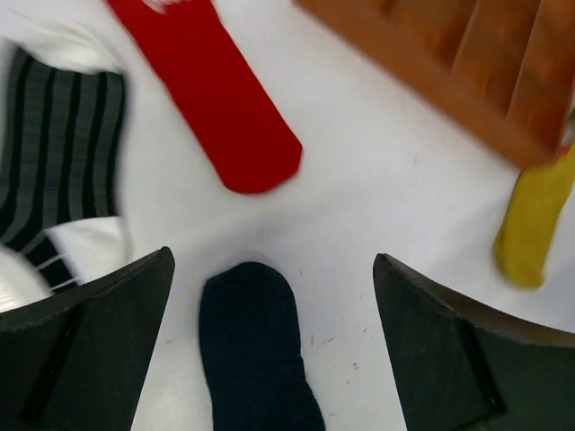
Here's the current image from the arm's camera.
Input: If this image were projected onto a thin translucent screen, which side of the red sock at 252,148 would the striped sock at 65,120 seem to be on, right or left, to someone standing behind the screen?
Output: Right.
Input: Shifting the red sock at 252,148 which way, left or right in the camera view, would widen the horizontal gap between it and the striped sock at 65,120?
Output: Right.
